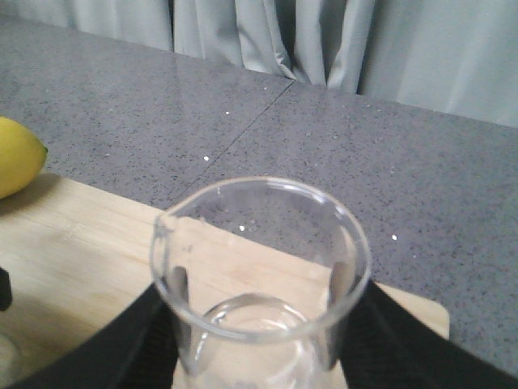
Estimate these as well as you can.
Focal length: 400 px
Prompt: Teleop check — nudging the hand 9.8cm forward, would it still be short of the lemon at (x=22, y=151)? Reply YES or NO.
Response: YES

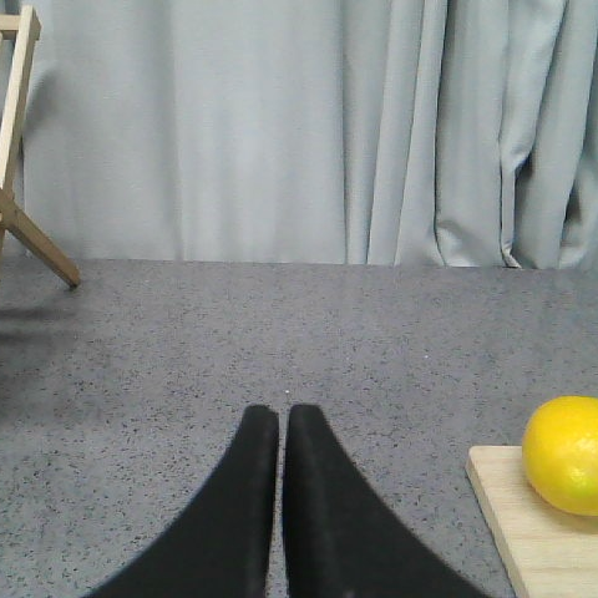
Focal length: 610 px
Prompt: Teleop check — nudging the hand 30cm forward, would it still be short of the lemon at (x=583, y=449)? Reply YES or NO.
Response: NO

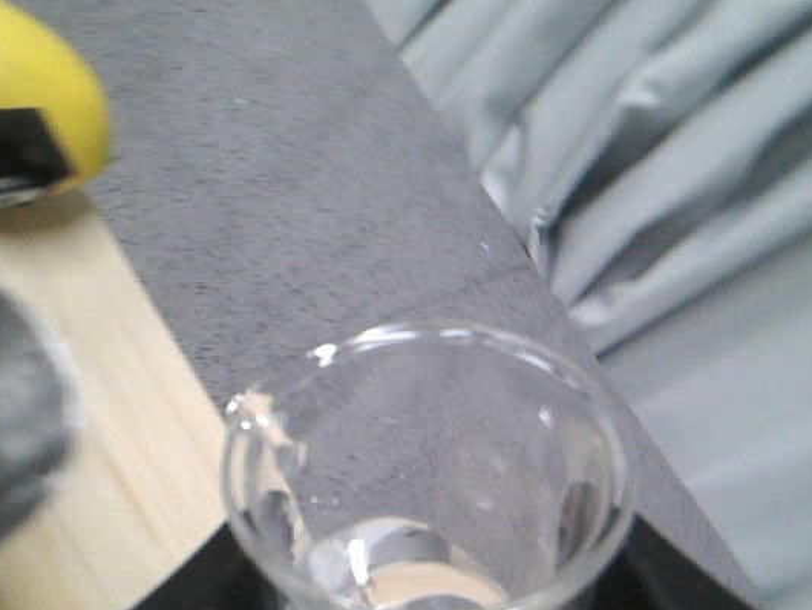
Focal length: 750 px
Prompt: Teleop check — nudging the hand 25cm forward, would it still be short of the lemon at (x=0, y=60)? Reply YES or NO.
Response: NO

